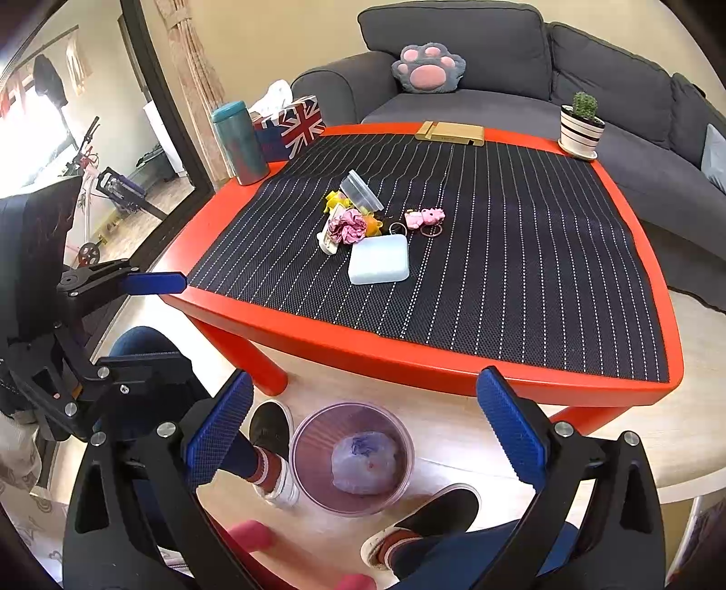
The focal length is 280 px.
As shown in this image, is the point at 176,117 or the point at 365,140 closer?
the point at 365,140

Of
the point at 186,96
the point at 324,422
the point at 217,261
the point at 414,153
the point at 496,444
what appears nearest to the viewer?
the point at 217,261

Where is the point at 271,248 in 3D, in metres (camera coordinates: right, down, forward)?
(-0.114, -0.056, 0.331)

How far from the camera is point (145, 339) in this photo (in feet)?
0.914

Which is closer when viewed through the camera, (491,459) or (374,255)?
(374,255)

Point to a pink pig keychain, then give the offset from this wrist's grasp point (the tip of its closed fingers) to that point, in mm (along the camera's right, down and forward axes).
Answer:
[428,218], offset (70, -119, 162)

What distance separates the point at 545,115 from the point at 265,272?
0.957 m

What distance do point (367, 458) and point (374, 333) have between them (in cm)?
44.8

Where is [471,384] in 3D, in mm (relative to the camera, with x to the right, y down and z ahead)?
(87, 72, 204)

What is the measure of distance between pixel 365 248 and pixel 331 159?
0.276 metres

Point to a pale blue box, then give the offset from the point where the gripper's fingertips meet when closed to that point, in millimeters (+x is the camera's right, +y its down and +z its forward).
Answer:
(379, 259), offset (14, -69, 134)

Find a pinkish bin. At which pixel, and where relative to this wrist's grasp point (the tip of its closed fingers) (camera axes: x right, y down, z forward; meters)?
(352,459), offset (-0.023, 0.329, 0.414)

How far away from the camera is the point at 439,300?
242mm

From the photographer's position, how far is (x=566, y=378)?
6.80 inches

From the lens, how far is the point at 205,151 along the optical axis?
1.273 meters

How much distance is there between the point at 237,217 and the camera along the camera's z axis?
398 mm

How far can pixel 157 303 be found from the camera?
107.1 centimetres

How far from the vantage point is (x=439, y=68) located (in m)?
0.753

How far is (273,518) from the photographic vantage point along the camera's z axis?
496mm

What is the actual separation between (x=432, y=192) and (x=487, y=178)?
10.0cm

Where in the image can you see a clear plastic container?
[360, 189]
